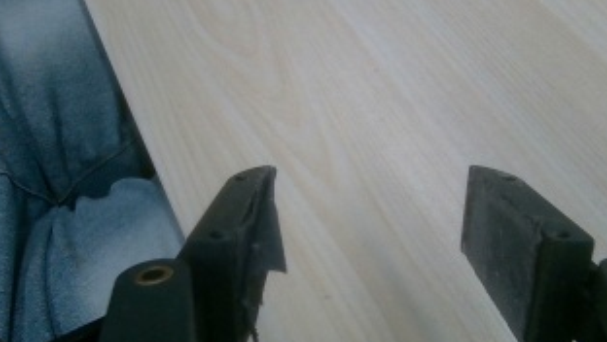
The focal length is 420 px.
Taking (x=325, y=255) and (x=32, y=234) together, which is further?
(x=32, y=234)

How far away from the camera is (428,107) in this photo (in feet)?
0.58

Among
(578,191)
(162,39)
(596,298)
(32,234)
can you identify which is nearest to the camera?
(596,298)

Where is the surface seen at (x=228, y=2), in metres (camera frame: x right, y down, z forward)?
(-0.038, -0.086, 0.217)

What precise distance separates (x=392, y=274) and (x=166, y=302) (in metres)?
0.11

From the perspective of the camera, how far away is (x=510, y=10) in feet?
0.62

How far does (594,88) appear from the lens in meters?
0.17

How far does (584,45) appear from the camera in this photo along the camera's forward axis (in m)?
0.18

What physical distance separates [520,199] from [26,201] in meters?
0.27

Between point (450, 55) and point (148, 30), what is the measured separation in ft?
0.49

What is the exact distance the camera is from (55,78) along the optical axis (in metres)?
0.29

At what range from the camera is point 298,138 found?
0.597 ft

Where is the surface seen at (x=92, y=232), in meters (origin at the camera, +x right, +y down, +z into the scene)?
(-0.113, 0.033, 0.235)

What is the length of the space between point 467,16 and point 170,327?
7.45 inches

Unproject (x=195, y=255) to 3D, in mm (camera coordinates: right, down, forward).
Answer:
(-18, 14, 71)

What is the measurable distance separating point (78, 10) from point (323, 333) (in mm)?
278

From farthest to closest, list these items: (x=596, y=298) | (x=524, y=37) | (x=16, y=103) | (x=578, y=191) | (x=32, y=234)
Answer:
1. (x=16, y=103)
2. (x=32, y=234)
3. (x=524, y=37)
4. (x=578, y=191)
5. (x=596, y=298)

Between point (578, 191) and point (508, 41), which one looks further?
point (508, 41)

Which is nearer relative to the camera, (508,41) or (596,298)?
(596,298)

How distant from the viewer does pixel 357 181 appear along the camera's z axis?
17.1 centimetres

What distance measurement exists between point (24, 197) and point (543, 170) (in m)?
0.27

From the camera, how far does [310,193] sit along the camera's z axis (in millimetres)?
172

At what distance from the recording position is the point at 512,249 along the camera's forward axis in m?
0.08
